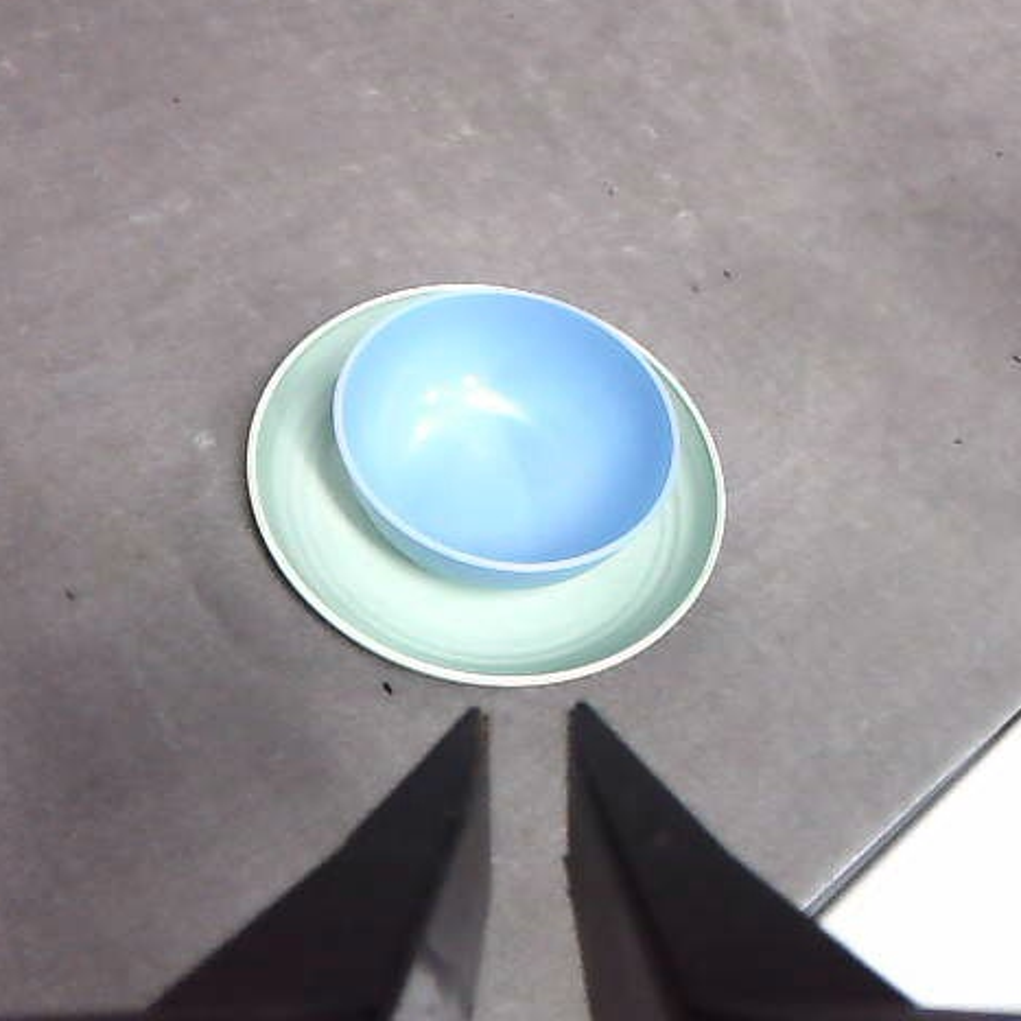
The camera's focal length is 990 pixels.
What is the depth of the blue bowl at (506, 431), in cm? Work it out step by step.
Actual size ~ 13.7 cm
Edges: (367, 512), (639, 357)
Apparent size = sqrt((639 - 367)**2 + (512 - 357)**2) = 313 px
Distance = focal length * actual size / apparent size = 990 * 13.7 / 313 = 43.3 cm
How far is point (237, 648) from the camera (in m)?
0.38
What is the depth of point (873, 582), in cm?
44.6
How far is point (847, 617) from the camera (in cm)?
43.3
